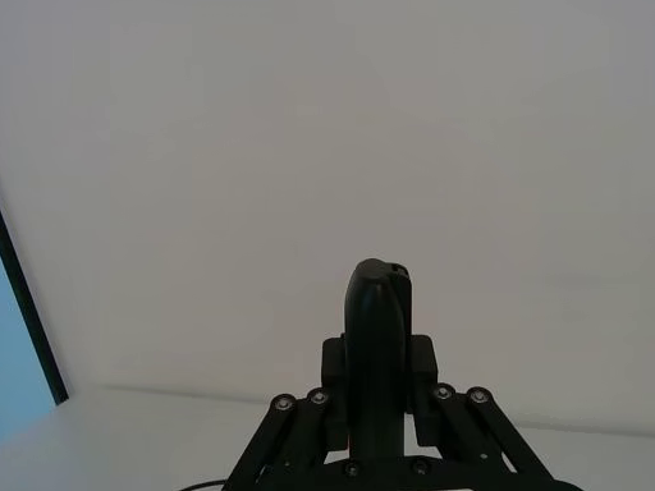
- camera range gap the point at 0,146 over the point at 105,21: 4.4 inches
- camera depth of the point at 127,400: 25.9 inches
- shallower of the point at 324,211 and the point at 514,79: The point at 514,79
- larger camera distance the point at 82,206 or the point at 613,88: The point at 82,206
